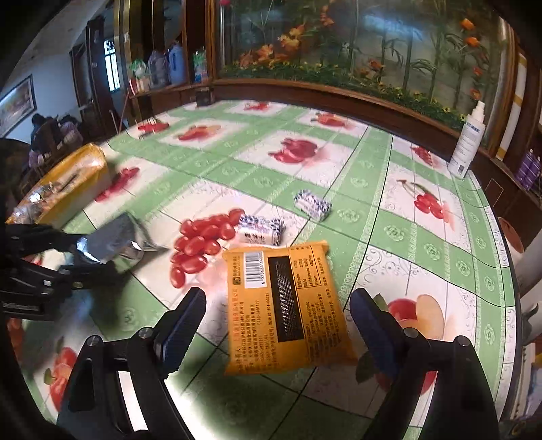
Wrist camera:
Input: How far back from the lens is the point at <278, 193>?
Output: 22.1 cm, roughly.
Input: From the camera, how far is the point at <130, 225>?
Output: Looks like 15.7 cm.
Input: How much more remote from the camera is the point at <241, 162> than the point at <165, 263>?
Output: 10.7 cm.
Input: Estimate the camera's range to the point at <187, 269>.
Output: Around 15.5 cm.
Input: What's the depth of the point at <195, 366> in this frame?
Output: 10.7 cm from the camera.
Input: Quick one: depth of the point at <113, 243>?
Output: About 13.9 cm from the camera.
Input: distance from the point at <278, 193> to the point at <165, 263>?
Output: Straight line: 13.4 cm.
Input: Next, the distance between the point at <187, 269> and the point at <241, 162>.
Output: 16.7 cm or so.
